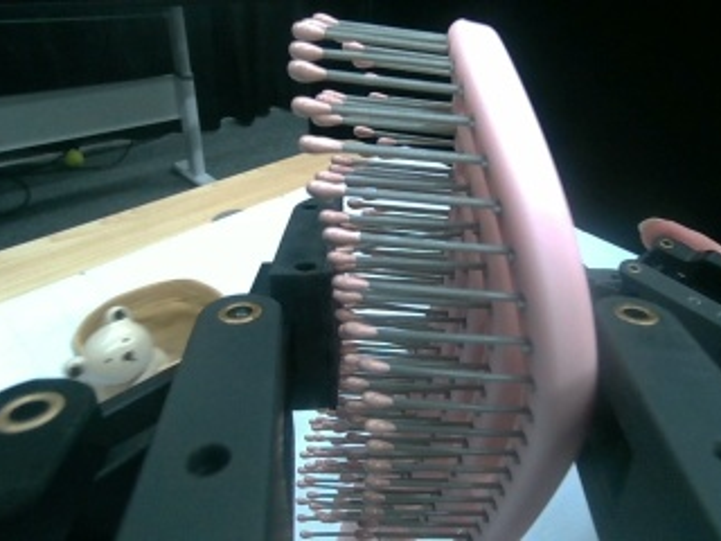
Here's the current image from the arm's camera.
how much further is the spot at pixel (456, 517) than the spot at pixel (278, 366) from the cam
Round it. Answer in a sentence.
Depth difference is 3 cm.
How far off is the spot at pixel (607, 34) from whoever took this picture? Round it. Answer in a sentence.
It's about 99 cm away.
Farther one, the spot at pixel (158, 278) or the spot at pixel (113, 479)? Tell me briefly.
The spot at pixel (158, 278), by depth.
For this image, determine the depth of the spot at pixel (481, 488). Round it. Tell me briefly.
9 cm or so.
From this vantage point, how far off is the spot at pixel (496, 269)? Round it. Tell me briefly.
Roughly 8 cm from the viewpoint.
